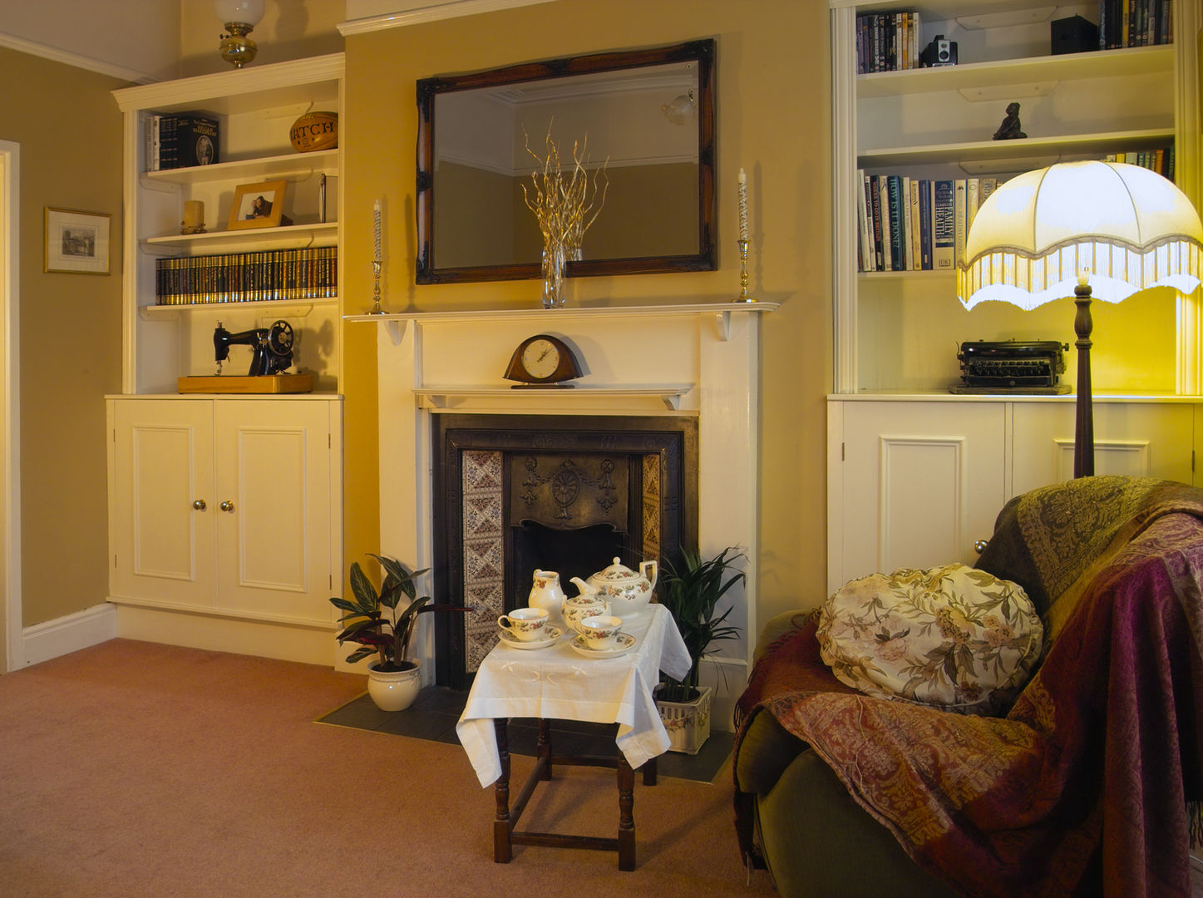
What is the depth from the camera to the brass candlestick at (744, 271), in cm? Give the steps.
Edge pixels: (746, 239), (746, 303)
True span across the view ≈ 20.5 cm
Span in the image = 303 − 239 = 64 px
Focal length ≈ 910 px
Distance from the camera = focal length × true span / span in the image = 910 × 20.5 / 64 = 291.5 cm
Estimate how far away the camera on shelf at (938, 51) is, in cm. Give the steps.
Edge pixels: (919, 54), (957, 54)
True span across the view ≈ 12.4 cm
Span in the image = 957 − 919 = 38 px
Distance from the camera = focal length × true span / span in the image = 910 × 12.4 / 38 = 296.9 cm
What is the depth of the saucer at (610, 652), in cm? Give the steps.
Edge pixels: (570, 645), (635, 641)
True span across the view ≈ 15.5 cm
Span in the image = √((635 − 570)² + (645 − 641)²) = 65 px
Distance from the camera = focal length × true span / span in the image = 910 × 15.5 / 65 = 217.0 cm
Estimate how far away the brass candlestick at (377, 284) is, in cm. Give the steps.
Edge pixels: (375, 260), (377, 314)
True span across the view ≈ 20.4 cm
Span in the image = √((377 − 375)² + (314 − 260)²) = 54 px
Distance from the camera = focal length × true span / span in the image = 910 × 20.4 / 54 = 343.8 cm
